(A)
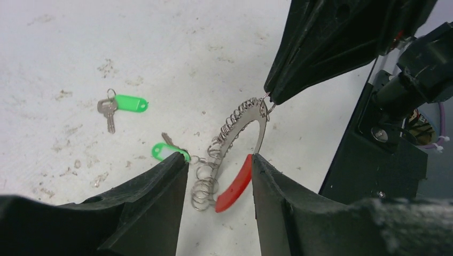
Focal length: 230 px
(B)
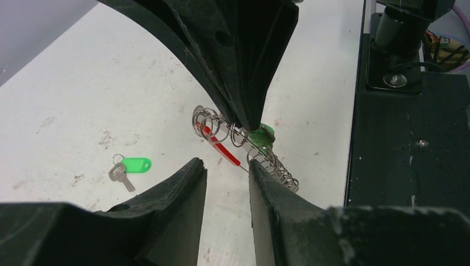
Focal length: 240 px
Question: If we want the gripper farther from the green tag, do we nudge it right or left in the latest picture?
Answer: right

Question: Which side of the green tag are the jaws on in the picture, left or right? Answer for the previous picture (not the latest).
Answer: right

